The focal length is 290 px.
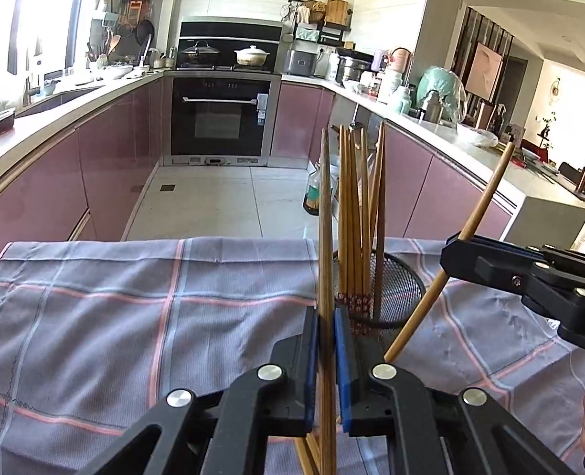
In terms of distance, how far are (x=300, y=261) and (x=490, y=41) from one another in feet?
13.041

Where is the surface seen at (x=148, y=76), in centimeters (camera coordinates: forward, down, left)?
(145.8, -98.3, 91.7)

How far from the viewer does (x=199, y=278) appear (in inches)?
12.67

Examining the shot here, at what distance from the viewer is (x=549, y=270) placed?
0.085m

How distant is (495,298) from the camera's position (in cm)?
35.1

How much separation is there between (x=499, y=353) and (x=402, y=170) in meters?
0.993

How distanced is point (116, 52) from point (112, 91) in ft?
4.114

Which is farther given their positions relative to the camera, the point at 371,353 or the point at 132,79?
the point at 132,79

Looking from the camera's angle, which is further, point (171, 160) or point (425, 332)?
point (171, 160)

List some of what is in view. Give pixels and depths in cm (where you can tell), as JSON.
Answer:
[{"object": "grey-blue checked cloth", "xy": [107, 323], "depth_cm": 24.5}, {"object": "black mesh holder", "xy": [401, 288]}, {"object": "oven", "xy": [220, 116], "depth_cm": 209.1}]

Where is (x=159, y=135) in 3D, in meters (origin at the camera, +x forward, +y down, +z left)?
(2.014, -0.776, 1.040)

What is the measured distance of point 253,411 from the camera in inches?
2.51

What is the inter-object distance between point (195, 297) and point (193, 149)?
217.4 cm

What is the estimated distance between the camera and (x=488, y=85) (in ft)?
8.891

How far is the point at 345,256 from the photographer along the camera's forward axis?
23.9 centimetres

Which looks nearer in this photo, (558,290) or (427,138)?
(558,290)

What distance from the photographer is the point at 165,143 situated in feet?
6.874

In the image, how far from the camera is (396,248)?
40.5 cm
